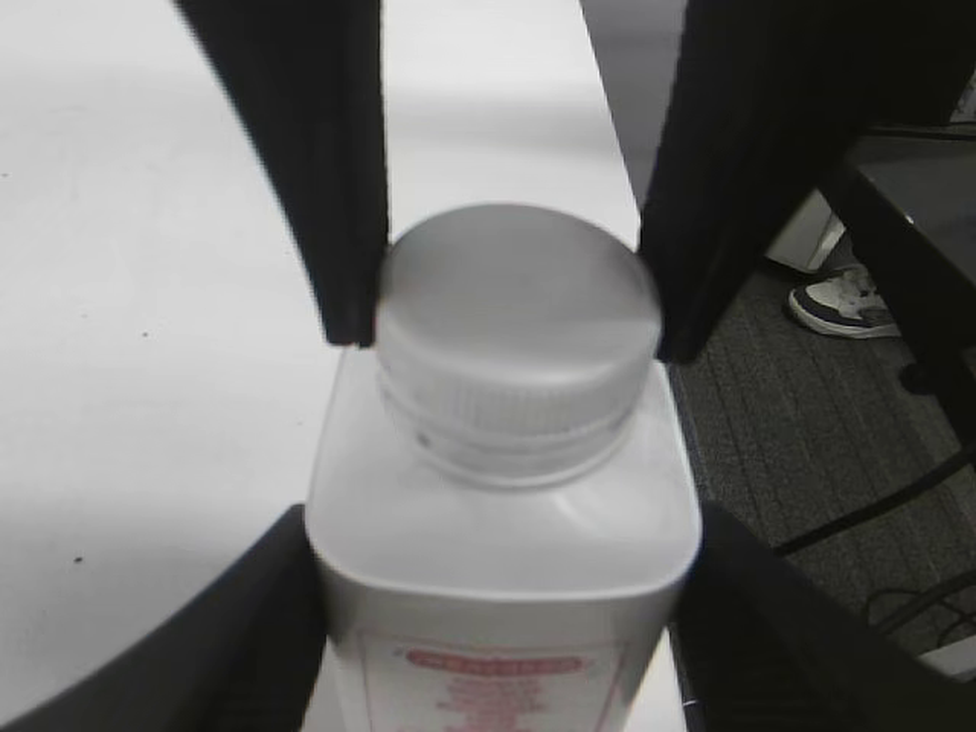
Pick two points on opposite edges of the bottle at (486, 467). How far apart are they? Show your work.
Physical span ≈ 5.4 cm
Opposite edges: (314, 467), (688, 467)
Apparent span = 688 − 314 = 374 px
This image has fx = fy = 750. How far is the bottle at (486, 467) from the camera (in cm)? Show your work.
Depth = focal length × physical span / apparent span = 750 × 5.4 / 374 = 10.8 cm
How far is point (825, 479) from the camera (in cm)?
104.9
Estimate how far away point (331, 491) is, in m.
0.104
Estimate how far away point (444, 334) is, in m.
0.090
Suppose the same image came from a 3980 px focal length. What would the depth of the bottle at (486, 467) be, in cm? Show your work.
Depth = focal length × physical span / apparent span = 3980 × 5.4 / 374 = 57.5 cm
